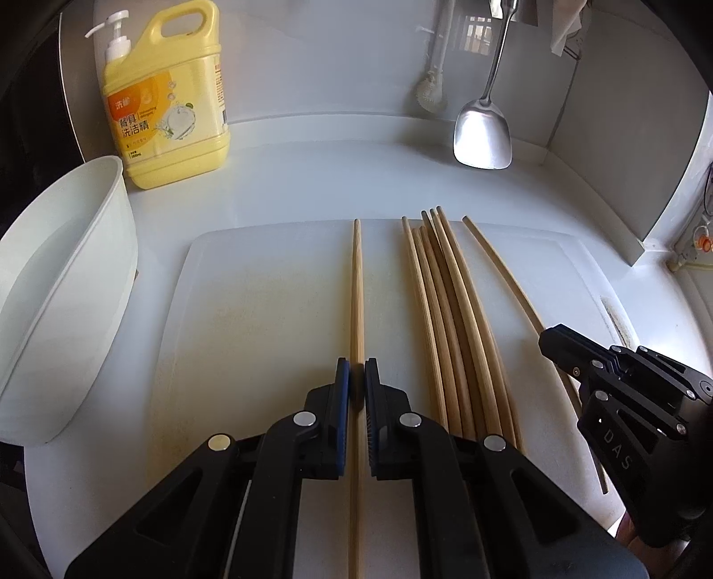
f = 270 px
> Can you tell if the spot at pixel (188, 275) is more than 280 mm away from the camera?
no
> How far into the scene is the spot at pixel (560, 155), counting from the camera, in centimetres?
~35.2 cm
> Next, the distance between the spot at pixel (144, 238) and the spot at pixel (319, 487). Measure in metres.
~0.250 m
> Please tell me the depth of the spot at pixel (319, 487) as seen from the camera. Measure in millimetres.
~98 mm
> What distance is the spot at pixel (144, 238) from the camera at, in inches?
~7.7 in
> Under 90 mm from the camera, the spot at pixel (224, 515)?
yes
